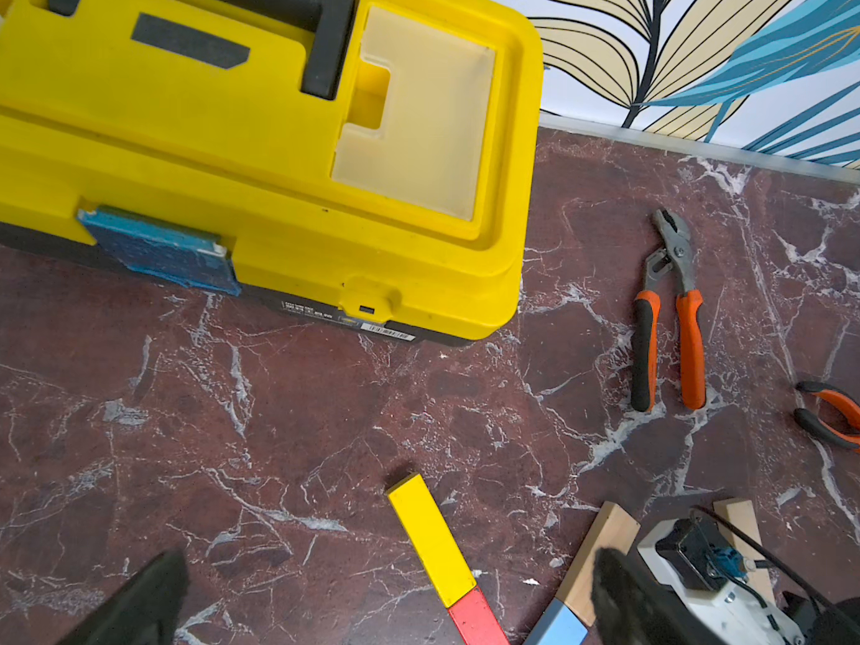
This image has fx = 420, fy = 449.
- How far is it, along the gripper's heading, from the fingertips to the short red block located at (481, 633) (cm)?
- 12.4 centimeters from the fingertips.
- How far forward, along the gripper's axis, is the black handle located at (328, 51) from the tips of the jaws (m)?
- Estimated 0.174 meters.
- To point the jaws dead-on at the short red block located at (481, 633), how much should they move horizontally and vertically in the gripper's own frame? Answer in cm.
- You'd move 7.2 centimeters to the right and 24.8 centimeters down.
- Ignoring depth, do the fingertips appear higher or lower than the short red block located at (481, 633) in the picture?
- The fingertips are higher in the picture.
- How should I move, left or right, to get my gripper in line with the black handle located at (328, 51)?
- It's left for the black handle located at (328, 51).
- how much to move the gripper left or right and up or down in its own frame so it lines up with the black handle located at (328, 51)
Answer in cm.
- The alignment correction needed for the black handle located at (328, 51) in the gripper frame is 2.8 centimeters to the left and 10.9 centimeters up.
